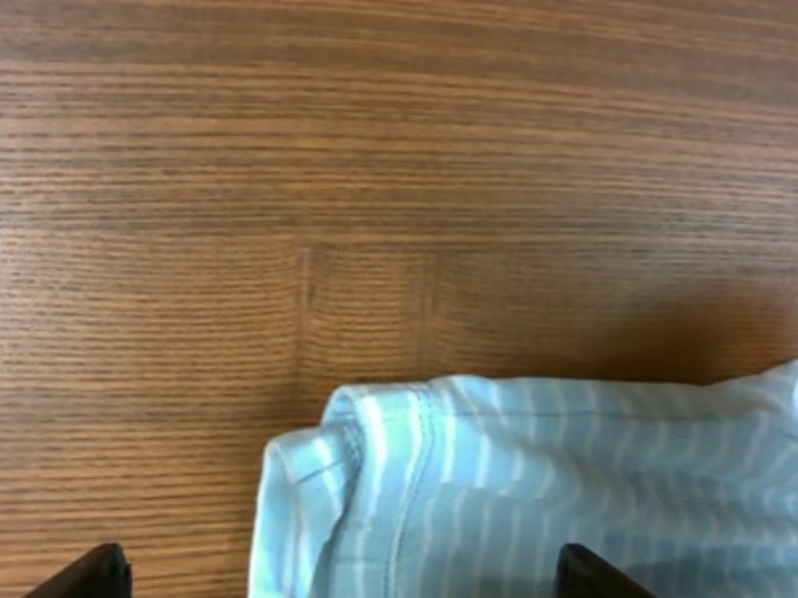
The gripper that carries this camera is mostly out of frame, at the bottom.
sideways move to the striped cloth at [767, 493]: 6 in right
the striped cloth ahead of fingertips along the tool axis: 4 in
